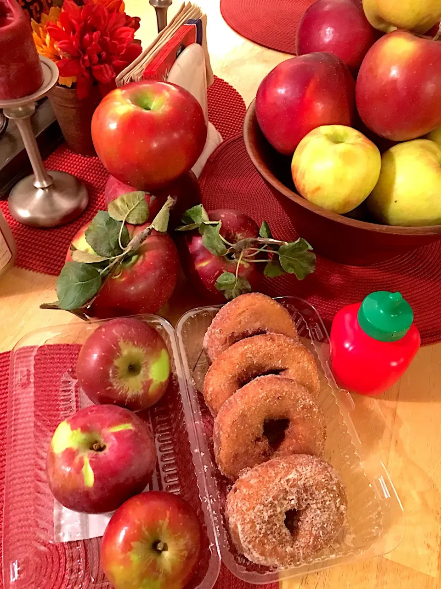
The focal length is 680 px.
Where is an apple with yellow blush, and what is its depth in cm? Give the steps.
Location: (100, 458)
Edges: (54, 496), (144, 423)
Apparent size = √((144 - 54)² + (496 - 423)²) = 116 px
True size ≈ 7.6 cm
Distance from the camera = focal length × true size / apparent size = 680 × 7.6 / 116 = 44.6 cm
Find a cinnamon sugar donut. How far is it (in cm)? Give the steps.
Location: (287, 511)
Edges: (231, 538), (342, 483)
Apparent size = √((342 - 231)² + (538 - 483)²) = 124 px
True size ≈ 7.7 cm
Distance from the camera = focal length × true size / apparent size = 680 × 7.7 / 124 = 42.2 cm
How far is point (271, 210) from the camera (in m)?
0.63
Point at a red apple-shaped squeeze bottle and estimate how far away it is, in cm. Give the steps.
Location: (373, 343)
Edges: (352, 390), (397, 292)
Apparent size = √((397 - 352)² + (390 - 292)²) = 108 px
True size ≈ 7.8 cm
Distance from the camera = focal length × true size / apparent size = 680 × 7.8 / 108 = 49.1 cm
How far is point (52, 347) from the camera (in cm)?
53.5
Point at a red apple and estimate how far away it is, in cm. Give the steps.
Location: (148, 133)
Edges: (93, 140), (206, 125)
Apparent size = √((206 - 93)² + (140 - 125)²) = 114 px
True size ≈ 8.7 cm
Distance from the camera = focal length × true size / apparent size = 680 × 8.7 / 114 = 51.9 cm
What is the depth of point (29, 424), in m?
0.50
